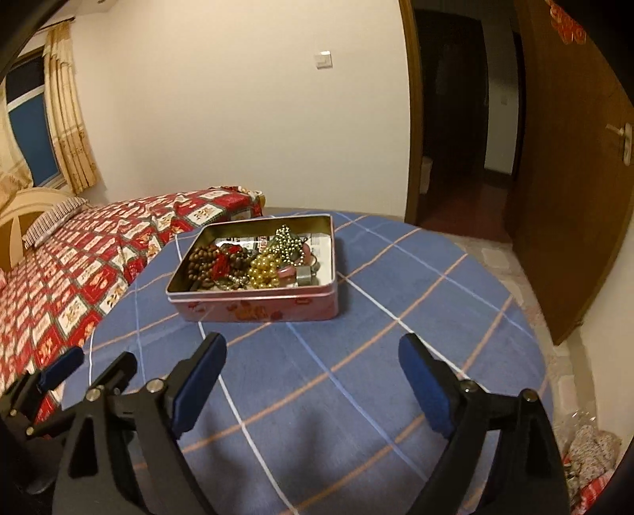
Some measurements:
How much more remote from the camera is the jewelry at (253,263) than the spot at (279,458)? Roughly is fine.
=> Approx. 16 cm.
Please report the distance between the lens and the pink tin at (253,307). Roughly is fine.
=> Approx. 25 cm.
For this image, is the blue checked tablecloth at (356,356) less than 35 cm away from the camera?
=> Yes.
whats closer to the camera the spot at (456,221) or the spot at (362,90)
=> The spot at (362,90).
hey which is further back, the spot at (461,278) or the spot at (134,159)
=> The spot at (134,159).
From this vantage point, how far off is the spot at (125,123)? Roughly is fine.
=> Approx. 146 cm.
